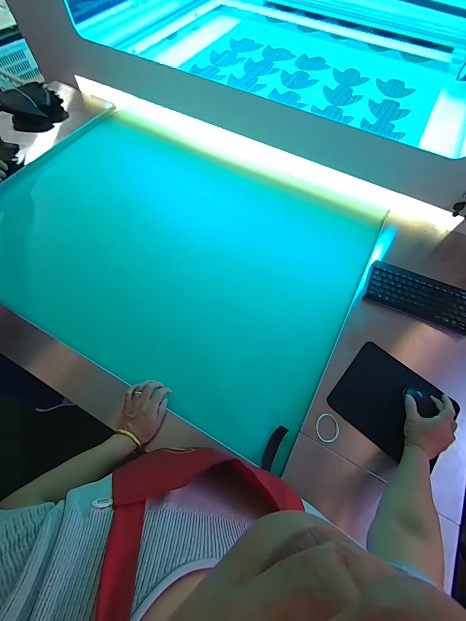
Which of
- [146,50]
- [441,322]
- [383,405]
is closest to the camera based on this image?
[383,405]

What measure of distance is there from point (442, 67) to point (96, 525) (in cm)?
228.5

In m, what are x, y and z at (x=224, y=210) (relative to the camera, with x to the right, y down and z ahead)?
(-0.038, -0.460, 1.200)

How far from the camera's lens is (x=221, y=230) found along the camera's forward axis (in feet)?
3.82

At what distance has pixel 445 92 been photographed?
4.276 feet

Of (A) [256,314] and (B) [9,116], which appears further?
(B) [9,116]

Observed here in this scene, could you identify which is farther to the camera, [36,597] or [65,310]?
[65,310]

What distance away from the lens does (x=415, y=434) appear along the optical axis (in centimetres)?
55.7

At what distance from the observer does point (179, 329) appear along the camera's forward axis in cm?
94.2

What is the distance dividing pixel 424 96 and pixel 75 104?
5.694ft

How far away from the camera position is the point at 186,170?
1.23 meters

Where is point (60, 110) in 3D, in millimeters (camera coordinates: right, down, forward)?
(-745, -866, 1126)

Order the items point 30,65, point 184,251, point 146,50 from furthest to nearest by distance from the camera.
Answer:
1. point 30,65
2. point 146,50
3. point 184,251

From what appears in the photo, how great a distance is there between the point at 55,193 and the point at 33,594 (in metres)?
1.17

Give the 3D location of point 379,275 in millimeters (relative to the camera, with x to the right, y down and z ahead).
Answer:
(429, -101, 760)

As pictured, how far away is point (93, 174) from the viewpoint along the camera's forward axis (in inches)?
43.55

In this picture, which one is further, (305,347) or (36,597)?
(305,347)

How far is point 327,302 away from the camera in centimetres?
85.5

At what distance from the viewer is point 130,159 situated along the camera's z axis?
46.69 inches

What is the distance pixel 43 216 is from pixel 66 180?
0.681ft

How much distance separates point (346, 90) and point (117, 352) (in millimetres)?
1605

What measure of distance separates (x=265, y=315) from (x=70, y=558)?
82.4 cm

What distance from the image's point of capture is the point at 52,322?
0.78 meters
